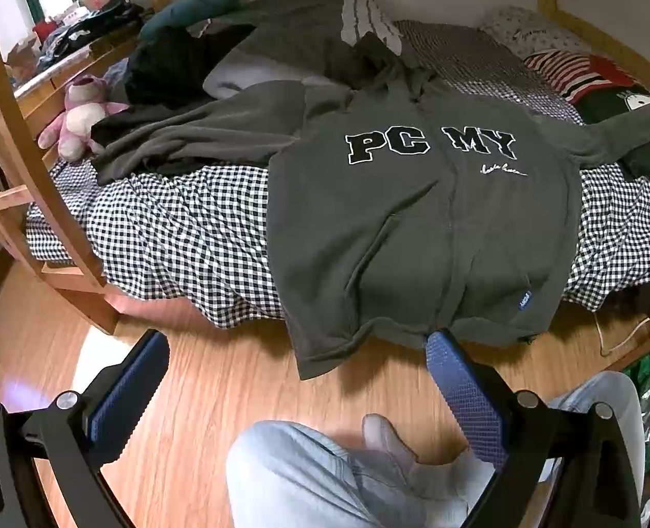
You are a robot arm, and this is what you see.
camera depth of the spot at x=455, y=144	507 mm.
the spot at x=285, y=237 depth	464 mm.
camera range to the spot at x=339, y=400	743 mm.
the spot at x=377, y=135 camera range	537 mm.
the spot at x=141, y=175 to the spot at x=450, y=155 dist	583 mm.
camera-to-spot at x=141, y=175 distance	538 mm.
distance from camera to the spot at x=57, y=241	497 mm.
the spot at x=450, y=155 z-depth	496 mm.
